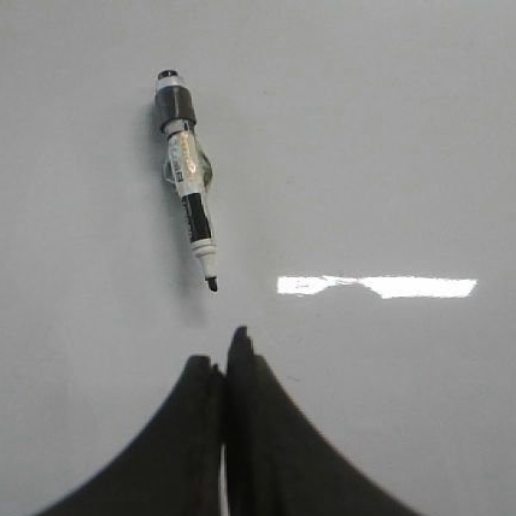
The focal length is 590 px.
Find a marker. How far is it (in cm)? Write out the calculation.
Location: (186, 168)
Opposite edges: (176, 72), (197, 259)
Apparent size = √((197 − 176)² + (259 − 72)²) = 188 px
Actual size ≈ 11.8 cm
Depth = focal length × actual size ÷ apparent size = 590 × 11.8 ÷ 188 = 37.0 cm
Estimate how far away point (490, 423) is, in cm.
35.2
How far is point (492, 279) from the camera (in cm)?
36.4
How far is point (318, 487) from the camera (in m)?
0.073
